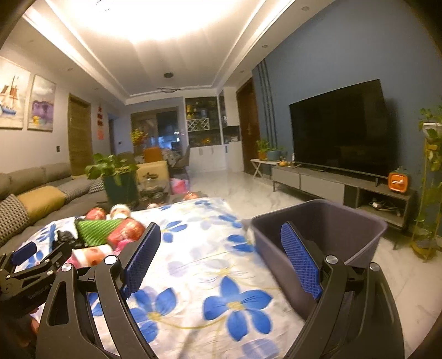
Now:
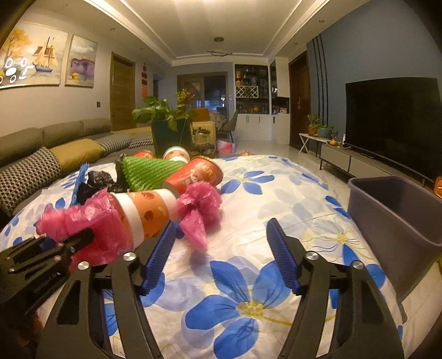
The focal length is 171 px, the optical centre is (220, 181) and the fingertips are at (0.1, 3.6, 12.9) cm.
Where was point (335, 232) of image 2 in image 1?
[219, 267]
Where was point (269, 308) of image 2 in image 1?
[163, 315]
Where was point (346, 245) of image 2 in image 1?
[227, 277]
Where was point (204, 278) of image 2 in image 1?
[131, 298]
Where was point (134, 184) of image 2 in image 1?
[88, 241]
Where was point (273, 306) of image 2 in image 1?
[165, 314]
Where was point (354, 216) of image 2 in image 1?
[258, 248]
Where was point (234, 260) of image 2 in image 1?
[145, 288]
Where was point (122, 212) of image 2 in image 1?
[78, 262]
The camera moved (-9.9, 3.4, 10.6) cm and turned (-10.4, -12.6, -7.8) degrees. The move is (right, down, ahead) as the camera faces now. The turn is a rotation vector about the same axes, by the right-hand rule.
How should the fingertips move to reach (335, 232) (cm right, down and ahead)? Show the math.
Same point in image 1: (219, 267)
Lens distortion: too large to triangulate
Estimated depth ≈ 16.8 cm
Right of the camera ≈ 14.0 cm
Down from the camera ≈ 6.3 cm
From the fingertips = (right, down, depth) − fingertips = (14.0, 6.3, 16.8) − (0.1, 3.6, 12.9) = (13.9, 2.7, 3.9) cm
If I closed now, would that point be between the fingertips? no
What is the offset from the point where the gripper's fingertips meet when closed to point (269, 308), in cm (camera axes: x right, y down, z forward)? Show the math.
Same point in image 1: (163, 315)
Lens distortion: too large to triangulate
Estimated depth ≈ 11.0 cm
Right of the camera ≈ 4.1 cm
Down from the camera ≈ 10.7 cm
From the fingertips = (right, down, depth) − fingertips = (4.1, 10.7, 11.0) − (0.1, 3.6, 12.9) = (4.0, 7.1, -1.9) cm
If I closed now, would that point be between the fingertips? no
